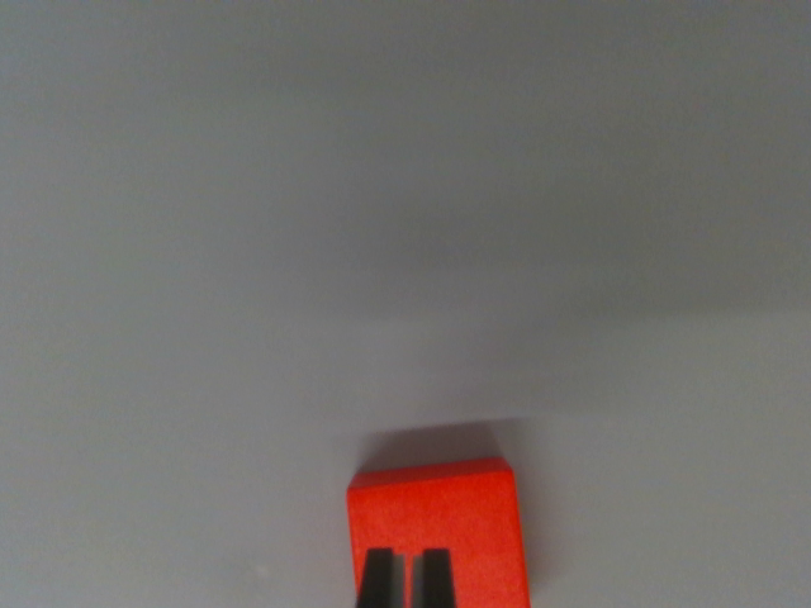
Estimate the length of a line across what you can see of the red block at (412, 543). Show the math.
Actual size: about 4.3 cm
Edges: (354, 550), (519, 531)
Size in the image = sqrt((519 - 354)^2 + (550 - 531)^2) = 166 px
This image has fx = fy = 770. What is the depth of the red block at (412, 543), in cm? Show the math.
Depth = focal length * actual size / size in the image = 770 * 4.3 / 166 = 19.9 cm
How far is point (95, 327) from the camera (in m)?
0.222
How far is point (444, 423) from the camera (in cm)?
22.1
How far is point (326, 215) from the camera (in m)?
0.222
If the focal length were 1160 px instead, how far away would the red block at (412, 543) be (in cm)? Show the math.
Depth = focal length * actual size / size in the image = 1160 * 4.3 / 166 = 30.0 cm
